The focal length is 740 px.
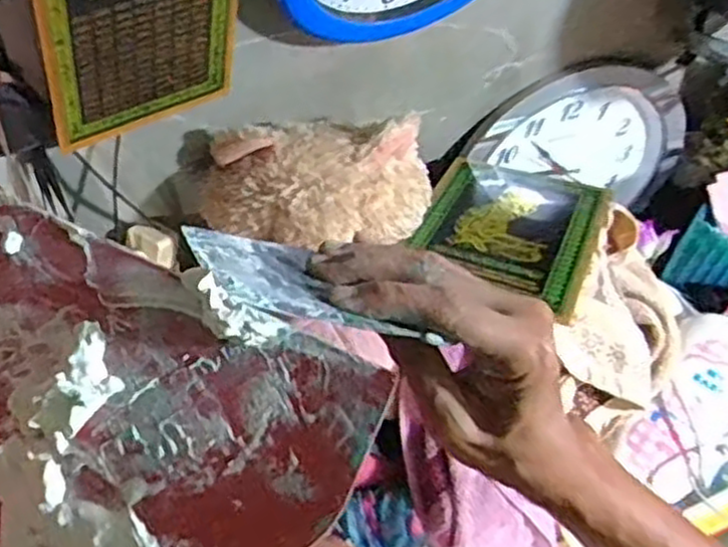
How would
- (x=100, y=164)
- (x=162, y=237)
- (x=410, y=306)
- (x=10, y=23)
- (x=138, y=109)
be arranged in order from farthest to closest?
1. (x=162, y=237)
2. (x=100, y=164)
3. (x=138, y=109)
4. (x=10, y=23)
5. (x=410, y=306)

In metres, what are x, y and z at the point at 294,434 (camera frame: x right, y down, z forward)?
(-0.024, 0.051, 0.249)

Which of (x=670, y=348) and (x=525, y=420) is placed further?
(x=670, y=348)

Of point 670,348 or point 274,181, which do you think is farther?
point 670,348

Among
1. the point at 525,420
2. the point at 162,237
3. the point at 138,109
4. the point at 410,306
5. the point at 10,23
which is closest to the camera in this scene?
the point at 410,306

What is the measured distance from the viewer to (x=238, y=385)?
256 millimetres

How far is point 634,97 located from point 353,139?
500mm

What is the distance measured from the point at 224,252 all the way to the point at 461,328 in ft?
0.33

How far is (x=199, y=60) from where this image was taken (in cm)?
72.1

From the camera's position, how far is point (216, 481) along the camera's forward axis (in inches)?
9.75

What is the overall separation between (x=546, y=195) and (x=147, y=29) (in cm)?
61.2

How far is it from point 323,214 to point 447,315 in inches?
20.95

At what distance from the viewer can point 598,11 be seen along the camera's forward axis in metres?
0.97

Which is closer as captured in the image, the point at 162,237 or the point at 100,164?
the point at 100,164

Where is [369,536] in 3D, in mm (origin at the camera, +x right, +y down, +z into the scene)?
(-3, 291, 910)

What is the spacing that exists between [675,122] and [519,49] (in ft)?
1.14

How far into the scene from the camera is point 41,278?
0.27 meters

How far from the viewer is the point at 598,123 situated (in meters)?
1.14

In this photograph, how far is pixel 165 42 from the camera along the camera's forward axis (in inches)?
26.60

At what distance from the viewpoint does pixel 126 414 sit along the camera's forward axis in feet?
0.84

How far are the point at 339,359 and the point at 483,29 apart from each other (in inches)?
29.77

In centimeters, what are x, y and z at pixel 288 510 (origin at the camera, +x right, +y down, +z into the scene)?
(-2.5, 7.2, 24.3)

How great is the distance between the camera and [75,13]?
1.898ft
